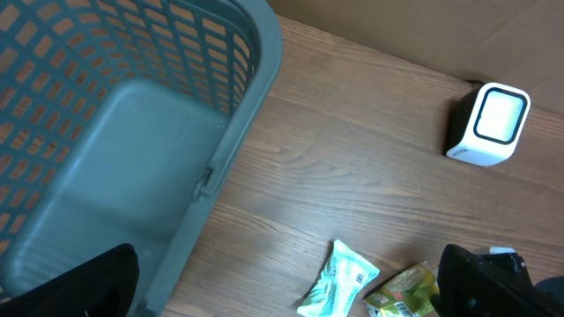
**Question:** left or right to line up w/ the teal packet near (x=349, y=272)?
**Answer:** Going by the photo, right.

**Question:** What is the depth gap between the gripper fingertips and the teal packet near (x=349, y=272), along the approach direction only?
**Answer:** 246 mm along the approach axis.

